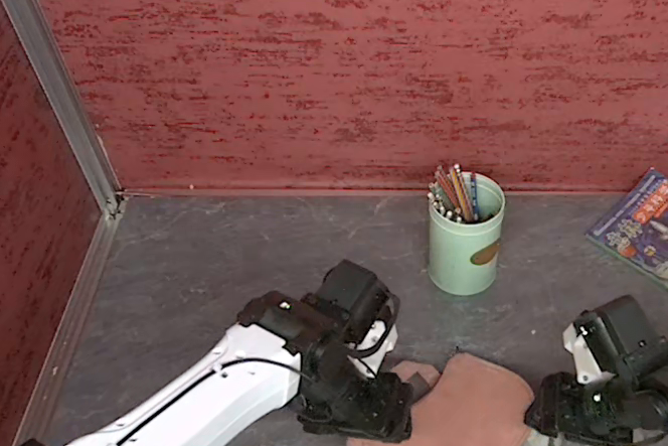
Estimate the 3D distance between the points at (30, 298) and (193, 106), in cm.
36.8
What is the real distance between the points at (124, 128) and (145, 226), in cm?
15.9
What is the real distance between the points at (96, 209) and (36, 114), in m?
0.23
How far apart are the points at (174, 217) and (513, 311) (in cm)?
57.8
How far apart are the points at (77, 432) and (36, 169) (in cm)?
38.3
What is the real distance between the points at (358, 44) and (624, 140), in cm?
45.7
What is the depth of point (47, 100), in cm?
108.2
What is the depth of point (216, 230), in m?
1.19
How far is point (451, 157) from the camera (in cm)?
121.1
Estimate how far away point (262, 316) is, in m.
0.61
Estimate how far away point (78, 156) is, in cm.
117.1
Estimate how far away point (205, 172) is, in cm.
123.8
